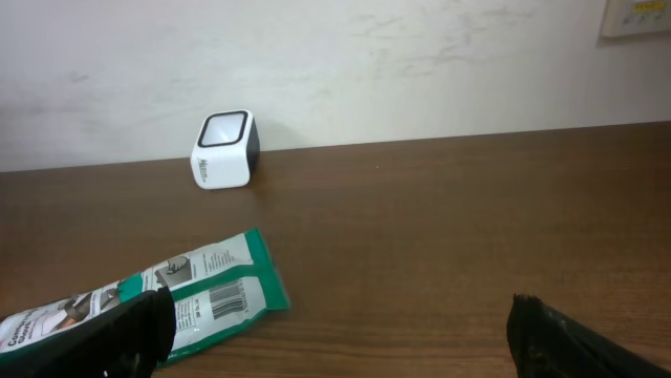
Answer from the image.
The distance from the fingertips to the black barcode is 9.6 in.
